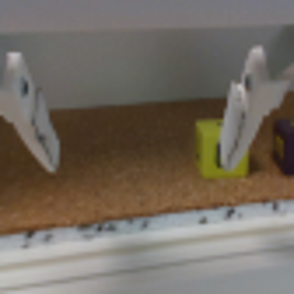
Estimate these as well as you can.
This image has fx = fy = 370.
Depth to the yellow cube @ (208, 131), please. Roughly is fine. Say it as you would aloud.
Twenty-six centimetres.

